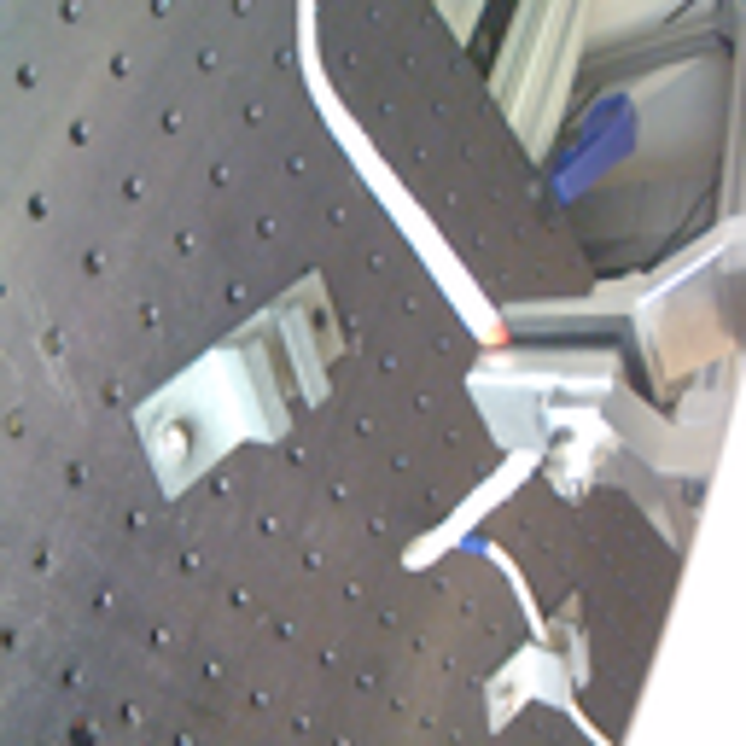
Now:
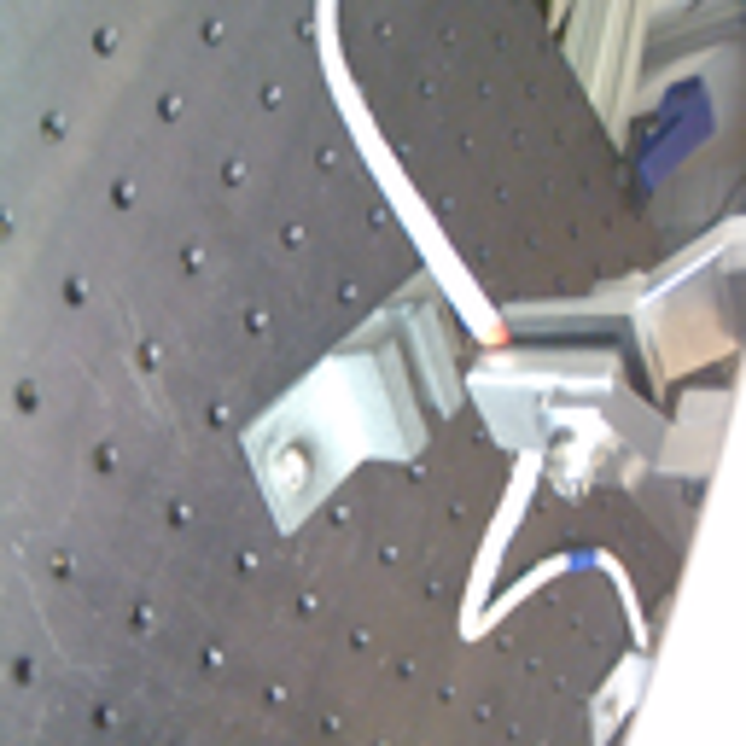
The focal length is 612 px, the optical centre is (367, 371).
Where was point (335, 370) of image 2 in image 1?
[217, 360]
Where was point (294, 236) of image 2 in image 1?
[188, 242]
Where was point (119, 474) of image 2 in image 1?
[27, 439]
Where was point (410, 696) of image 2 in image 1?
[289, 656]
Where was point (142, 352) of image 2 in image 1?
[50, 338]
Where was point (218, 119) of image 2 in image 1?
[122, 142]
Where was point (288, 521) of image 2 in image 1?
[172, 488]
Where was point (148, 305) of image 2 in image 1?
[56, 300]
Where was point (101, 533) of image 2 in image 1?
[12, 485]
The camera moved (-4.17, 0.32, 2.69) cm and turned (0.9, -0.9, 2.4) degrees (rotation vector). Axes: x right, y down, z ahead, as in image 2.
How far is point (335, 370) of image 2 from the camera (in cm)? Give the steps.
Same point in image 1: (217, 360)
Lens distortion: small
Corrected for the turn = (217, 360) rotated by (-0.9, 0.9, -2.4) degrees = (227, 376)
Parallax in x = 227 - 335 = -108 px
Pixels from centre = 227 - 367 = -140 px
Depth = (focal length · move right - pixels from centre · move ahead) / parallax = (612 · (-4.17) - (-140) · 2.69) / (-108) = (-2552.04 - (-376.6)) / (-108) = -2175.44 / (-108) = 20.1 cm
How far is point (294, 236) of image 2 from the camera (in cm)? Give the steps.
Same point in image 1: (188, 242)
Lens distortion: too large to triangulate
Depth ≈ 19.8 cm
